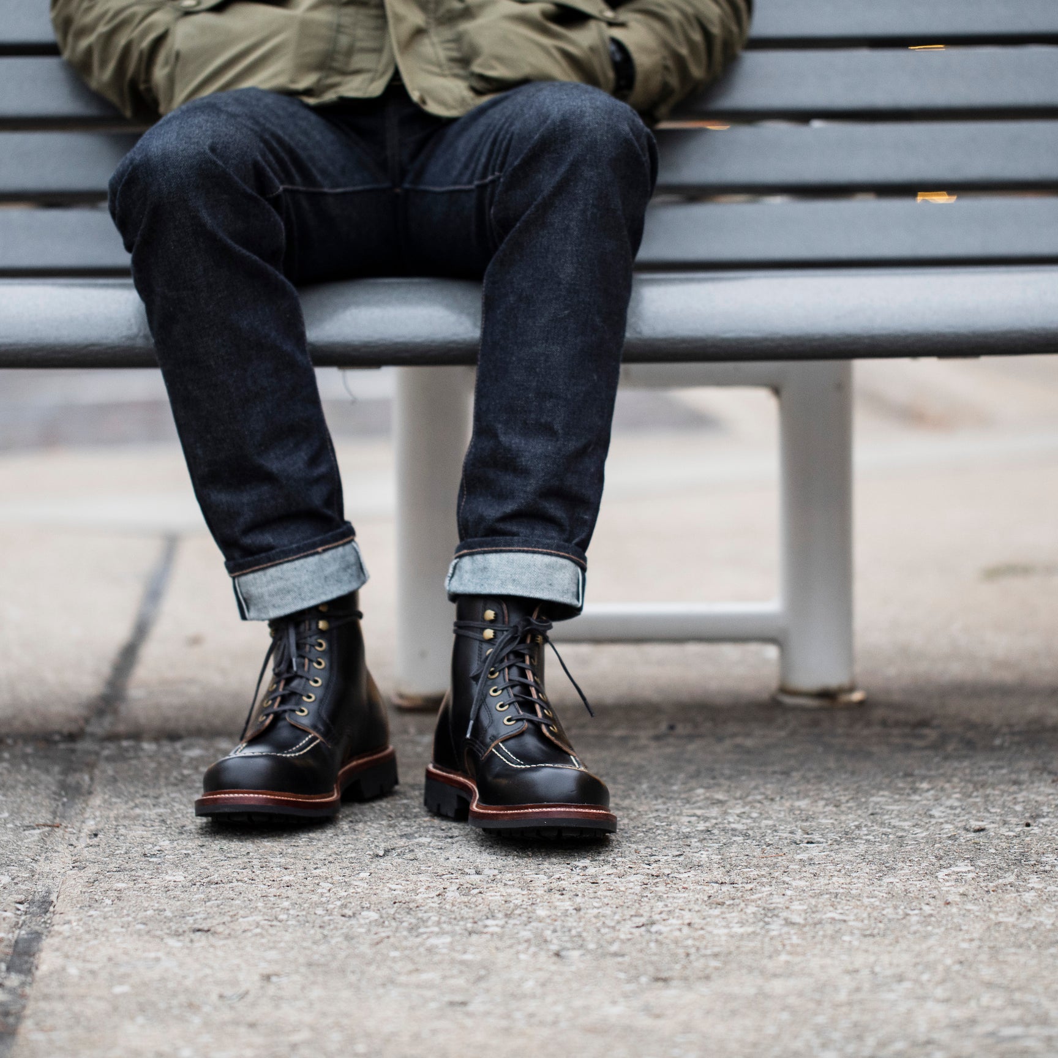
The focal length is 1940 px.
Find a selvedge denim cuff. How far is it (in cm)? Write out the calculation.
Position in the image: (517, 577)
Edge pixels: (449, 571), (583, 582)
Size in the image = √((583 - 449)² + (582 - 571)²) = 134 px
True size ≈ 11.0 cm
Depth = focal length × true size / size in the image = 1940 × 11.0 / 134 = 159.3 cm
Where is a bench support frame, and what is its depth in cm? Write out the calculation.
Position in the image: (801, 539)
Edge pixels: (398, 520), (851, 542)
Size in the image = √((851 - 398)² + (542 - 520)²) = 454 px
True size ≈ 49.8 cm
Depth = focal length × true size / size in the image = 1940 × 49.8 / 454 = 212.8 cm
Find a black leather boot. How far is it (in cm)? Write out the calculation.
Position in the image: (509, 733)
Edge pixels: (473, 596), (534, 835)
Size in the image = √((534 - 473)² + (835 - 596)²) = 247 px
True size ≈ 20.3 cm
Depth = focal length × true size / size in the image = 1940 × 20.3 / 247 = 159.4 cm
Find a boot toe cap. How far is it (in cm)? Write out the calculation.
Position in the image: (544, 787)
Edge pixels: (478, 785), (608, 790)
Size in the image = √((608 - 478)² + (790 - 785)²) = 130 px
True size ≈ 10.3 cm
Depth = focal length × true size / size in the image = 1940 × 10.3 / 130 = 153.7 cm
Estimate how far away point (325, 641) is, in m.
1.662
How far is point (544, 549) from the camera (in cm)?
158.3
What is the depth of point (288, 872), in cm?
151.8
